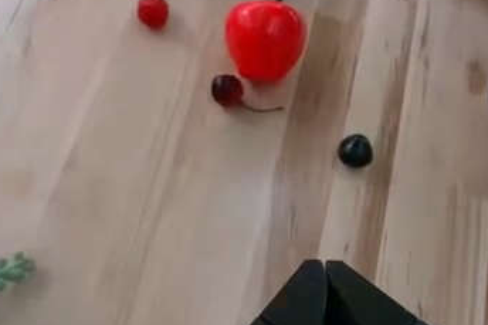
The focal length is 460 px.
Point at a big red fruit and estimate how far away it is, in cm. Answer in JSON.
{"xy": [265, 24], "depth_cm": 30.9}
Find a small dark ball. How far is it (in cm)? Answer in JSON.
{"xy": [353, 151], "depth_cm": 33.2}
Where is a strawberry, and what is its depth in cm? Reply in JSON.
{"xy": [152, 10], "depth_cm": 32.9}
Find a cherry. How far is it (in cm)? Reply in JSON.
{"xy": [227, 91], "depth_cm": 32.3}
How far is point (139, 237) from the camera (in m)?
0.297
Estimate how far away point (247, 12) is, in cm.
30.9
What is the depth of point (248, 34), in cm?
31.1
